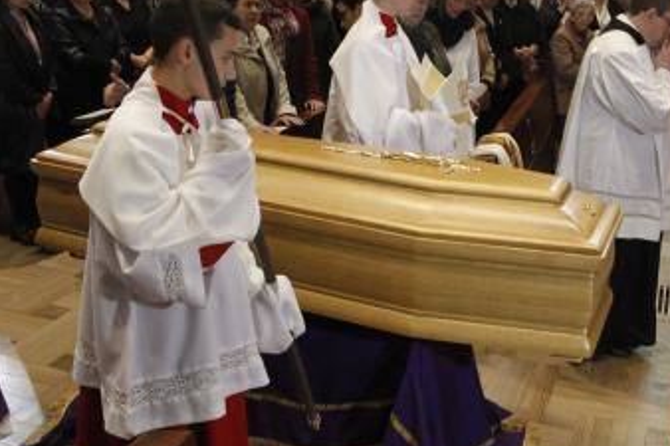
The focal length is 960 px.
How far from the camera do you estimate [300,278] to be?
307cm

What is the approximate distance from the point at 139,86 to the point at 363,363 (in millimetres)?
1511

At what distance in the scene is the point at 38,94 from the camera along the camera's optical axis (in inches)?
222

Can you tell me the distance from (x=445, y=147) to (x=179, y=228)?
1.92 m

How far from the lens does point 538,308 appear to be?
8.95ft

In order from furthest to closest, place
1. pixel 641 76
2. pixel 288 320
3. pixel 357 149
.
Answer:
pixel 641 76 → pixel 357 149 → pixel 288 320

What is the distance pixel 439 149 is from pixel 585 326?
1.31 meters

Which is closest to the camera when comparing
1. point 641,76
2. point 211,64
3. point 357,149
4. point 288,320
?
point 211,64

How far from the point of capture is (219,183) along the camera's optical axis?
2.15m

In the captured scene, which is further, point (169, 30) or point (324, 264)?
point (324, 264)

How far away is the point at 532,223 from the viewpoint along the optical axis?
2.75m

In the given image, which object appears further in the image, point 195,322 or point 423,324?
point 423,324

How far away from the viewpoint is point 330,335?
3.47 metres

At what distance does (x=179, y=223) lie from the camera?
2137mm

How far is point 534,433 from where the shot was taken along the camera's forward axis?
3919mm

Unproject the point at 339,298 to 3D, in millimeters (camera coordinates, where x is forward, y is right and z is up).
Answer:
(2984, 18, -228)

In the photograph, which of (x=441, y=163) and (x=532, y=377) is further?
(x=532, y=377)

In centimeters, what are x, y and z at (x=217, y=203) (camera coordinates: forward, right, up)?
(215, -26, 5)

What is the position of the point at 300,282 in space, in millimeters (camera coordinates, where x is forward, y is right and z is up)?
(3070, -107, -184)

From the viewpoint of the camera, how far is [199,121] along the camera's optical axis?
2.36m

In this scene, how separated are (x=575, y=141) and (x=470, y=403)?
69.5 inches

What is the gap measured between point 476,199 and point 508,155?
3.42 ft

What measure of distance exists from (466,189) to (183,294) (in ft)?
3.45
